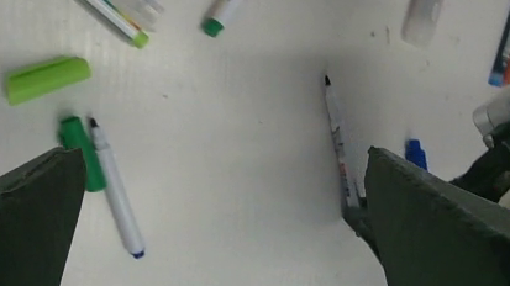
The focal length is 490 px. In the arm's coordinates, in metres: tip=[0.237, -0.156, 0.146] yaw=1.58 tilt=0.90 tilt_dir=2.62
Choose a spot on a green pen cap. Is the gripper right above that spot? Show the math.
Green pen cap: pixel (74, 137)
Spot straight below the gripper: (92, 104)
Offset right in the image ≈ -0.011 m
Offset up in the image ≈ -0.016 m
Image right, in the arm's axes = (cos(yaw), sin(yaw)) = (cos(1.58), sin(1.58)) = (-0.009, 1.000)
Image up, in the arm's axes = (-sin(yaw), cos(yaw)) = (-1.000, -0.009)
Move = offset right × image right + offset up × image up = -0.011 × (-0.009, 1.000) + (-0.016) × (-1.000, -0.009) = (0.016, -0.011) m
New position = tip + move = (0.237, -0.156) + (0.016, -0.011) = (0.253, -0.167) m
Length of the move = √(0.016² + (-0.011)²) = 0.019 m
Lined up (within 0.02 m)? 0.019 < 0.02, so yes
